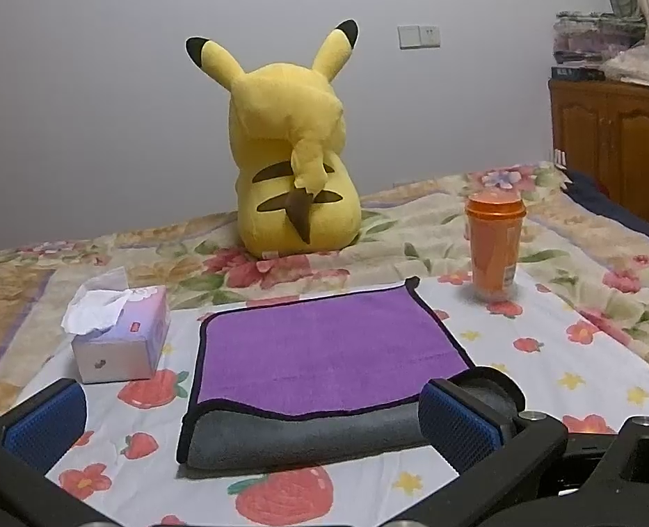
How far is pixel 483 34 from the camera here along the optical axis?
1894mm

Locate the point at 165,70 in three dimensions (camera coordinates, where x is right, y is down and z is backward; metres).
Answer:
(-0.570, -0.717, -1.751)

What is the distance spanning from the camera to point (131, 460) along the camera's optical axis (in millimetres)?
418

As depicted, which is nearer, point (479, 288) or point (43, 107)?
point (479, 288)

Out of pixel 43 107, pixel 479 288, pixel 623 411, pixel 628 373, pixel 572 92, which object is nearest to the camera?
pixel 623 411

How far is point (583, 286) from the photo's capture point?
2.336 feet

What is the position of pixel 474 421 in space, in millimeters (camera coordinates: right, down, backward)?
(35, 36, -112)

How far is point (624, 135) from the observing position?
1.60 m

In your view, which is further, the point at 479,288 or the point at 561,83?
the point at 561,83

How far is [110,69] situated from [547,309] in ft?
5.61

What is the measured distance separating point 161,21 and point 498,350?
5.553 ft

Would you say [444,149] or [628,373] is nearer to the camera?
[628,373]

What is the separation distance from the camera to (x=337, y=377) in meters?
0.54

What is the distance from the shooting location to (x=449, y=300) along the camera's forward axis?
2.277 feet

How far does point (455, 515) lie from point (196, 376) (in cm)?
51.4

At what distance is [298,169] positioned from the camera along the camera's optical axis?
2.924 feet

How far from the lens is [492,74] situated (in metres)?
1.96

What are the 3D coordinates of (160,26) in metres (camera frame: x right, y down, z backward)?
(-0.583, -0.877, -1.692)

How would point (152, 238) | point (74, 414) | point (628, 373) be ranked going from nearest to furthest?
point (74, 414) → point (628, 373) → point (152, 238)

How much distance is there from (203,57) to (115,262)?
0.47 meters

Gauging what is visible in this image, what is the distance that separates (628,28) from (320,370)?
194.6 centimetres

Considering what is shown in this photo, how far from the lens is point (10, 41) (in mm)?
1580

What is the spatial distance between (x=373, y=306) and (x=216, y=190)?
137.2 centimetres
